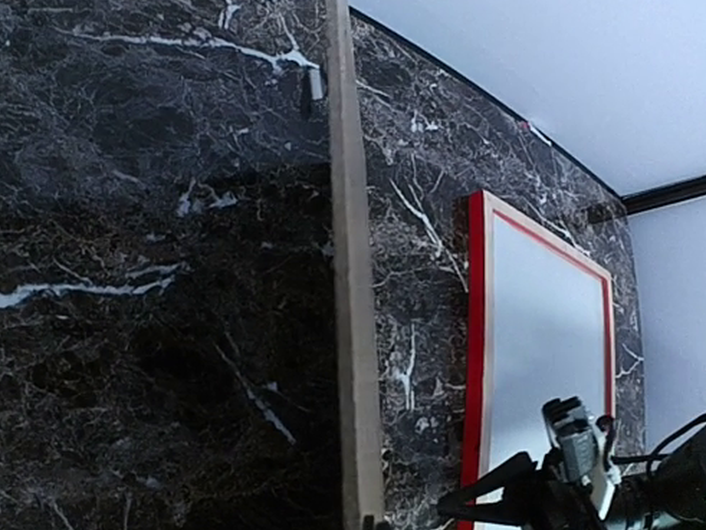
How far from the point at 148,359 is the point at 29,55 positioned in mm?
202

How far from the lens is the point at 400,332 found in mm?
389

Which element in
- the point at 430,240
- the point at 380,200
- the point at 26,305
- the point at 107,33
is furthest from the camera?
the point at 430,240

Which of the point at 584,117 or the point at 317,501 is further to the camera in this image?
the point at 584,117

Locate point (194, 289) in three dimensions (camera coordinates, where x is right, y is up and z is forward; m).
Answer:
(-0.095, -0.014, 0.287)

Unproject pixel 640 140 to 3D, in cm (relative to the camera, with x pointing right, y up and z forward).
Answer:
(46.0, 20.3, 68.2)

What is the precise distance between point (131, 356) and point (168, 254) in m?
0.065

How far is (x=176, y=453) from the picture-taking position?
0.840 ft

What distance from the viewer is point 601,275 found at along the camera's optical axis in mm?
657

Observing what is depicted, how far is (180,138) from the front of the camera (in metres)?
0.299

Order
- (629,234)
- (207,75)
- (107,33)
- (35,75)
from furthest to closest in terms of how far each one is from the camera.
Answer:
(629,234) → (207,75) → (107,33) → (35,75)

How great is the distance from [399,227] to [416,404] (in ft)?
0.483

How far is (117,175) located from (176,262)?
64 mm

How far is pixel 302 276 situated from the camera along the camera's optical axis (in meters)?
0.341

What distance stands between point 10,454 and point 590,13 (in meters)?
0.616

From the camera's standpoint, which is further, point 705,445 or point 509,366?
point 509,366

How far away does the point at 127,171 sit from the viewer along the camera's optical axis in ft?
0.893

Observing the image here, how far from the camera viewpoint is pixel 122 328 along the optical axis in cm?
25.3

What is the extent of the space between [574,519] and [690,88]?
584 mm

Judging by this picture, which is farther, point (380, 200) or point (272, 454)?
point (380, 200)

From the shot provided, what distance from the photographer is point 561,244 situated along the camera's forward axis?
57.4 centimetres

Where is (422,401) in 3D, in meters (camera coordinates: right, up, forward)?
(0.057, -0.111, 0.391)

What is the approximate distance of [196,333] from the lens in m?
0.281
